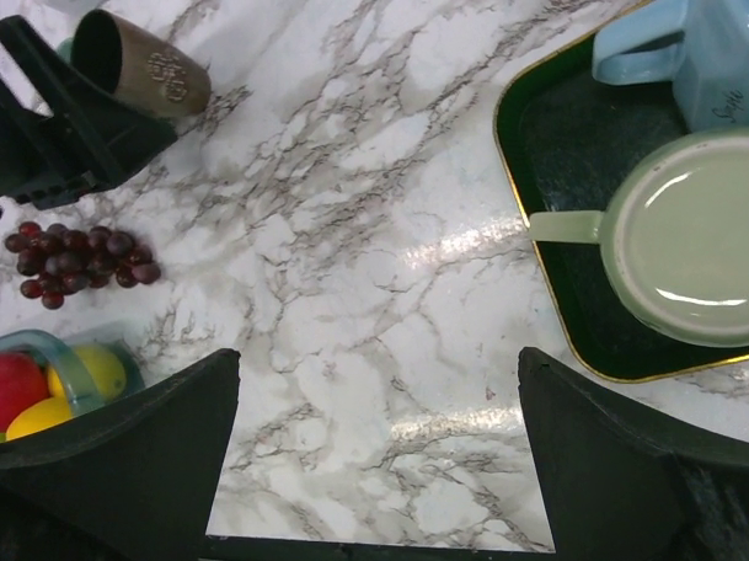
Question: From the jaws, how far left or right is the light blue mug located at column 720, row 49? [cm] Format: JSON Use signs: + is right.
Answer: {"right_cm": 11.6}

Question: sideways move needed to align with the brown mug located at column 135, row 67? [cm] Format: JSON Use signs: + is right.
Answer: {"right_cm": -17.8}

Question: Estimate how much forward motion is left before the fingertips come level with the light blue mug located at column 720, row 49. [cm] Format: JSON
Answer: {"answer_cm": 8.6}

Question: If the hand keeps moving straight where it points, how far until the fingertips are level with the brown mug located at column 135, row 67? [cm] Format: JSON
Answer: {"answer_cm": 26.5}

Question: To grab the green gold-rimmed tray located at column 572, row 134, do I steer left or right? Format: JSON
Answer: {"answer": "right"}

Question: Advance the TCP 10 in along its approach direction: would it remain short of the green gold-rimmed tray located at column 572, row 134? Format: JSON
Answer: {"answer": false}

